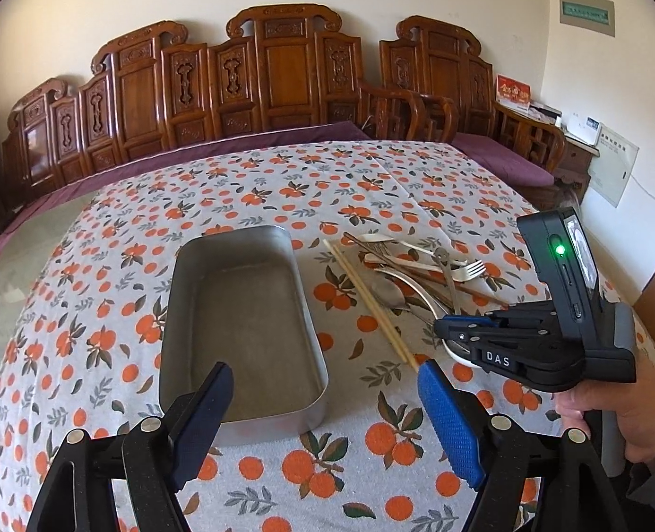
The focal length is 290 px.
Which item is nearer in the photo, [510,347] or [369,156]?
[510,347]

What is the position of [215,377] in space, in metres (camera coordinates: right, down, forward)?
(-0.041, 0.040, 0.095)

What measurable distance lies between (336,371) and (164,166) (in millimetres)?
1073

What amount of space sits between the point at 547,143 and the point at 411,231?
1269mm

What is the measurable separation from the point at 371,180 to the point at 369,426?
1.451 feet

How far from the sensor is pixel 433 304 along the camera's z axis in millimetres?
295

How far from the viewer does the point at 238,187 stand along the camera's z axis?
511 mm

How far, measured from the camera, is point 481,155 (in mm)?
981

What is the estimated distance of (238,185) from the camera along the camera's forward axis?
51.8 cm

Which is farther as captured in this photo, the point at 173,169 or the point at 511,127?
the point at 511,127

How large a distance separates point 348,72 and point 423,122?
2.049 ft

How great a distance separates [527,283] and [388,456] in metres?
0.297

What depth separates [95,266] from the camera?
0.351 metres

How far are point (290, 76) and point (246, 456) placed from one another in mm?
1383

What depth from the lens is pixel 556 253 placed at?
124 mm

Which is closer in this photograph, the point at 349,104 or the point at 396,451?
the point at 396,451

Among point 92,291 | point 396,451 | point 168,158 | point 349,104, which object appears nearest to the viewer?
point 396,451

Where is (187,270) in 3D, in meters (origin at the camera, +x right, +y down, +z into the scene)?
(-0.152, 0.003, 0.291)

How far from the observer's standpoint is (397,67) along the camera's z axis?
1.176m

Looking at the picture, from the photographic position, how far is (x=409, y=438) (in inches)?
7.63

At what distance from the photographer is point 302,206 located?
0.451m

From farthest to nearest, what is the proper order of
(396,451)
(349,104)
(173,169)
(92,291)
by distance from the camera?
(349,104), (173,169), (92,291), (396,451)

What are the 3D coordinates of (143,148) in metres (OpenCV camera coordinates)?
(-0.867, -0.577, 1.100)
